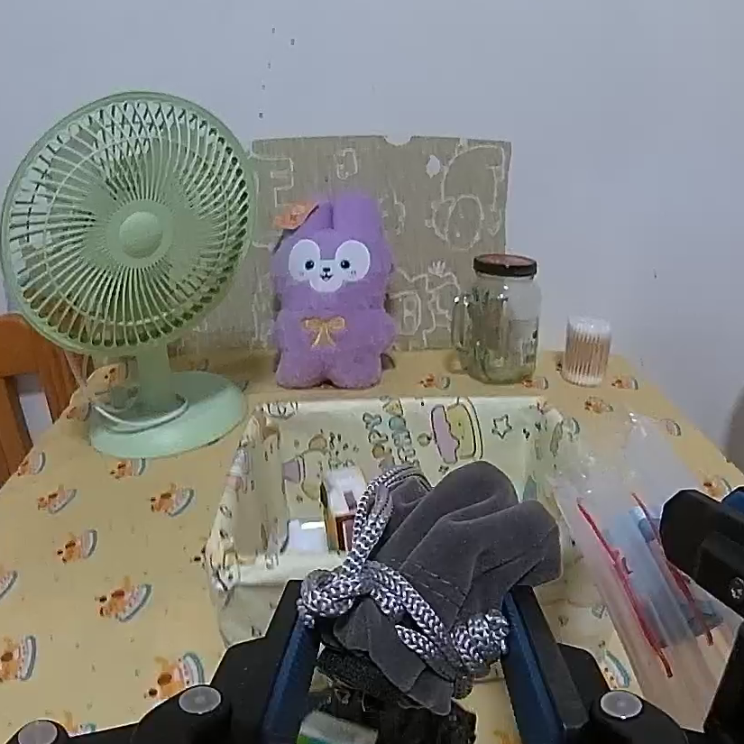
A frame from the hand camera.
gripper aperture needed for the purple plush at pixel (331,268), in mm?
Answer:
119 millimetres
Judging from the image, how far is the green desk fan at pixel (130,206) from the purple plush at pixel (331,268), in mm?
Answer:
266 millimetres
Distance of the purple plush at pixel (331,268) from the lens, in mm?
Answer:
581 millimetres
